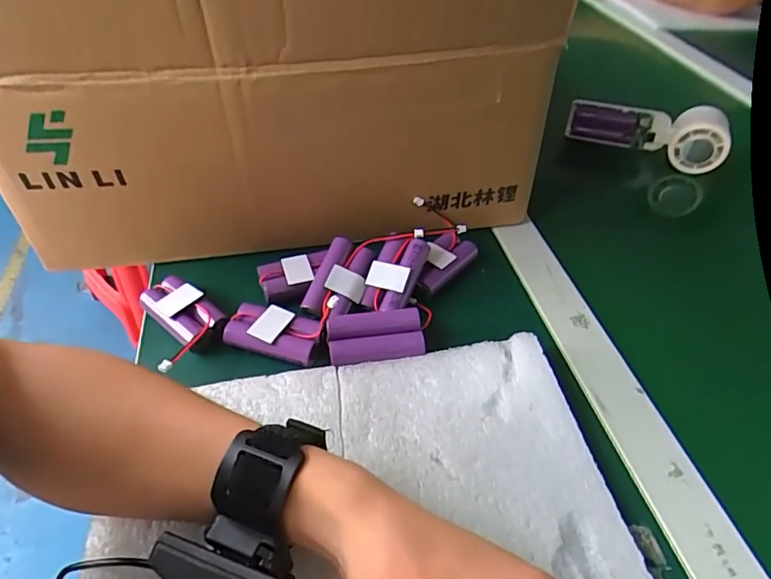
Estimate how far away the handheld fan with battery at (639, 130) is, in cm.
58.4
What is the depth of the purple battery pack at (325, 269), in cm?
38.3
